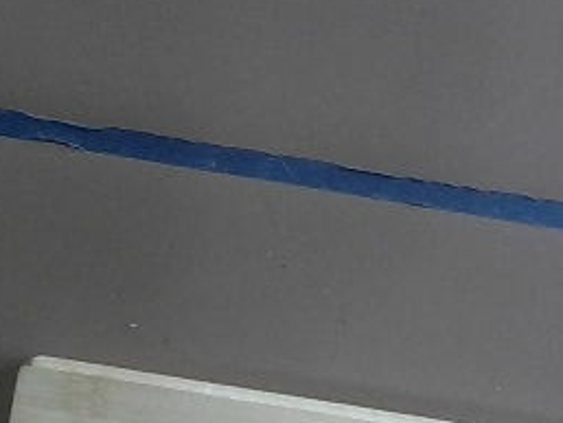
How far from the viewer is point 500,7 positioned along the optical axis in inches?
14.47

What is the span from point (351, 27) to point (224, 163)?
0.07 metres

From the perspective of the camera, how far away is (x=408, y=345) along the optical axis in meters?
0.37

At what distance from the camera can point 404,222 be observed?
36.9cm

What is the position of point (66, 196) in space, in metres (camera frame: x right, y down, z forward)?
(-0.078, -0.006, 0.363)

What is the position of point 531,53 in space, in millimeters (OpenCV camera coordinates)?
(90, -57, 368)

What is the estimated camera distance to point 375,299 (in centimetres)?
36.9

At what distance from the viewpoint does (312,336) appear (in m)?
0.37

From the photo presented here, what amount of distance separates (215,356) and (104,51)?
0.385ft

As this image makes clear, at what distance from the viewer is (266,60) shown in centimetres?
36.5

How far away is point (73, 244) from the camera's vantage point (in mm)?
364

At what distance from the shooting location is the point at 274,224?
0.37 m

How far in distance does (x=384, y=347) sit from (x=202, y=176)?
9.0 cm

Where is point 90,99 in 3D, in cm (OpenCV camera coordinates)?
(-6.9, -4.0, 36.3)

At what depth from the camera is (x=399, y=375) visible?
1.214ft

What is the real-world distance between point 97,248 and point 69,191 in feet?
0.07

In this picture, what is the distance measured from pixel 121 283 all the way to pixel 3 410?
0.06 metres
